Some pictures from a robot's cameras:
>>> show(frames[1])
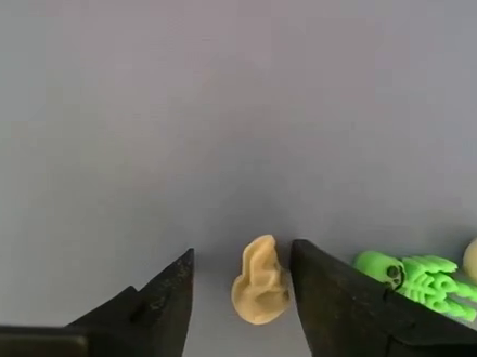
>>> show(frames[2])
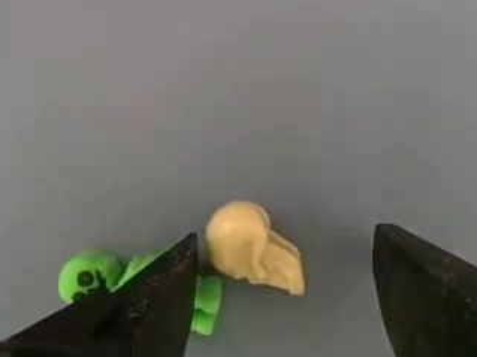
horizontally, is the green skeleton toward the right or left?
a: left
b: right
a
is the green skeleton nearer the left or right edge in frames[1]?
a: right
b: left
a
